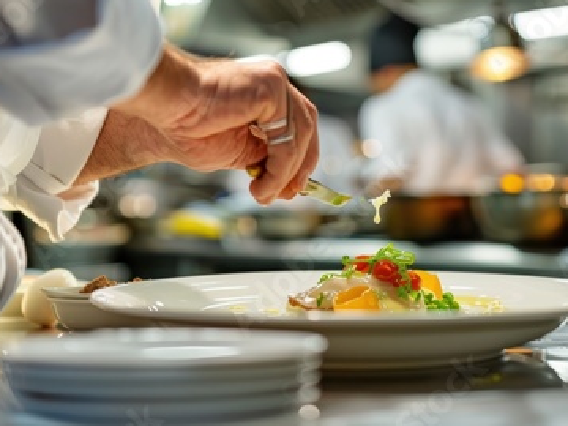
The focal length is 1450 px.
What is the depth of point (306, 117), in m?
1.002
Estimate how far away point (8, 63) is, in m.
0.892
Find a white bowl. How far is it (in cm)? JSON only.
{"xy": [90, 316], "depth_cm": 98.3}
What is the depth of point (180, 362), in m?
0.710
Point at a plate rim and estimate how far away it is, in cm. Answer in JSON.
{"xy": [365, 317], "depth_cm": 79.6}
